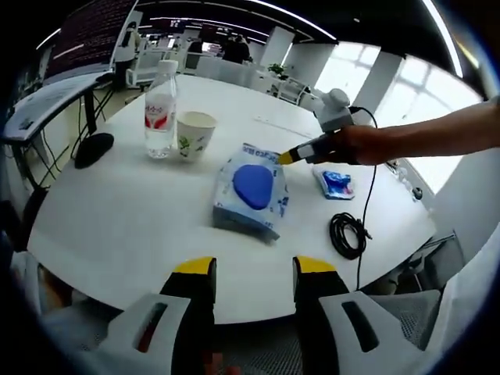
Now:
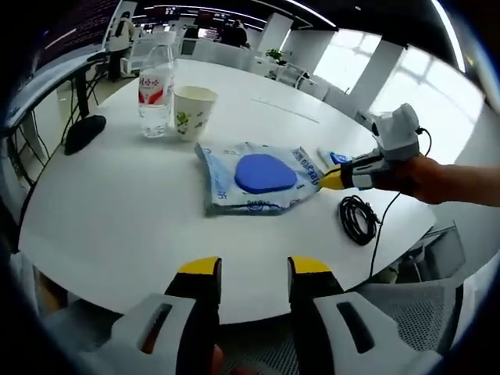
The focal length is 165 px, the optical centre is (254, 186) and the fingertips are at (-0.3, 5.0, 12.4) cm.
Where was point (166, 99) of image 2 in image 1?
[170, 124]
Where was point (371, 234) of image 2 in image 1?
[360, 249]
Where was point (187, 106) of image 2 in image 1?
[188, 132]
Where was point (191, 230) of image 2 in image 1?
[190, 237]
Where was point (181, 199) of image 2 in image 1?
[183, 212]
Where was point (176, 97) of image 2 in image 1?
[179, 123]
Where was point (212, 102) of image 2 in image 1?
[212, 128]
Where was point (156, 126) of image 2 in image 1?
[161, 148]
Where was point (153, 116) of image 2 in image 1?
[158, 138]
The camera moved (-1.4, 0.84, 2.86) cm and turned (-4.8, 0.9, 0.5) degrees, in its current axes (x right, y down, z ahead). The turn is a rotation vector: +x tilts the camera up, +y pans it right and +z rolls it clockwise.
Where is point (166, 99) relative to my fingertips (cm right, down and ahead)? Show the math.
In image 1: (170, 124)
Lens distortion: too large to triangulate
Estimated depth ≈ 19.5 cm
Right of the camera ≈ -13.0 cm
Down from the camera ≈ -12.9 cm
Offset = (right, down, depth) − fingertips = (-13.0, -12.9, 19.5) − (-0.3, 5.0, 12.4) = (-12.7, -17.9, 7.1) cm
Between the fingers? no
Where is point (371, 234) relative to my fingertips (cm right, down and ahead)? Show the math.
In image 1: (360, 249)
Lens distortion: too large to triangulate
Estimated depth ≈ 25.5 cm
Right of the camera ≈ 22.9 cm
Down from the camera ≈ 9.5 cm
Offset = (right, down, depth) − fingertips = (22.9, 9.5, 25.5) − (-0.3, 5.0, 12.4) = (23.2, 4.5, 13.1) cm
Between the fingers? no
